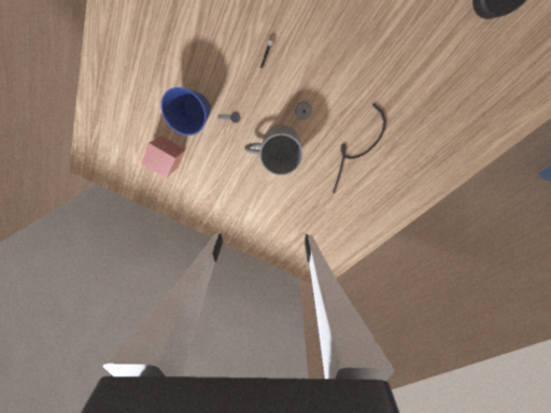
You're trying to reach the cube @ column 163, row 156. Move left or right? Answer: left
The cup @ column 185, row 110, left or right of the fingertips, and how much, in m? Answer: left 0.194
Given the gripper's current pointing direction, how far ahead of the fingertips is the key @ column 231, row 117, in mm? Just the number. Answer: 375
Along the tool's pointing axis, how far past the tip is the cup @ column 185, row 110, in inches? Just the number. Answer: 14.8
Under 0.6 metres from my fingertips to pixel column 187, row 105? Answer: Yes.
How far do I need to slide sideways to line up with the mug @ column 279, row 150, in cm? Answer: right 1.4
